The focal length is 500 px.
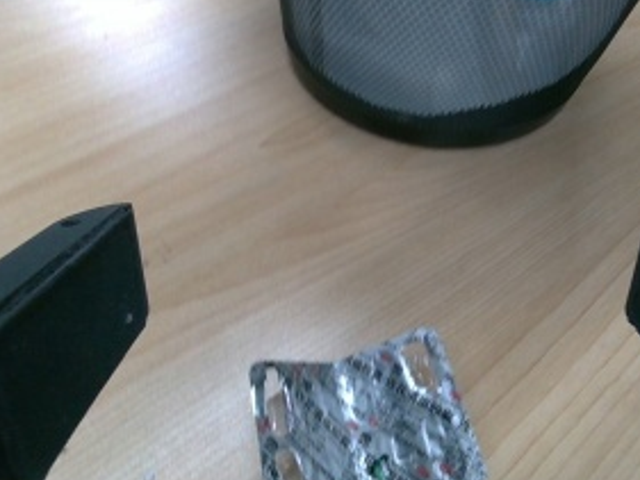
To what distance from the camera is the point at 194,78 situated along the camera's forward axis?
29.4cm

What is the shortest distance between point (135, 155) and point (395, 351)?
0.168 meters

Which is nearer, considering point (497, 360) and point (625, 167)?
point (497, 360)

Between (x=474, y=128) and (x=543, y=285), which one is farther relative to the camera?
(x=474, y=128)

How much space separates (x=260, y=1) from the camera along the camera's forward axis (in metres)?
0.336

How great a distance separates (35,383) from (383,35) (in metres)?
0.206

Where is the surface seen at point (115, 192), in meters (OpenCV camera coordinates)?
(-0.100, -0.024, 0.251)

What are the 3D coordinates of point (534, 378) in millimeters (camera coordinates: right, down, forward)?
(90, 58, 201)

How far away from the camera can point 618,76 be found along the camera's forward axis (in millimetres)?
302

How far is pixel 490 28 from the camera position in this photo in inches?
8.19

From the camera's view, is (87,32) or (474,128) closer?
(474,128)

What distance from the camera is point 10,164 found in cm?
25.9

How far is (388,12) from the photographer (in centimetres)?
21.4

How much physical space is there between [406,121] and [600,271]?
122 millimetres

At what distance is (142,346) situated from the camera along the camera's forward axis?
21.0cm

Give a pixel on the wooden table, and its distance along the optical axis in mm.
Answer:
(215, 183), 254 mm

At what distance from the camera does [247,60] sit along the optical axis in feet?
0.996
